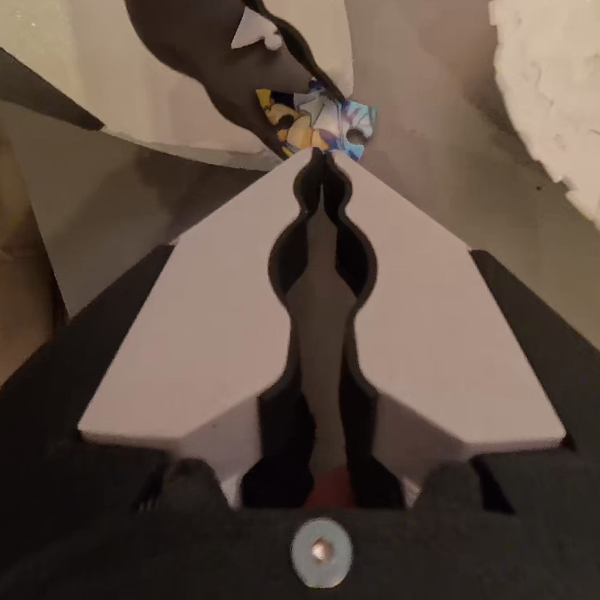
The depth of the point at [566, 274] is 0.145m.
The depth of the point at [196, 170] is 0.165m.
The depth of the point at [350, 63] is 0.141m.
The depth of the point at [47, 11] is 0.099m.
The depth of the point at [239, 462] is 0.078m.
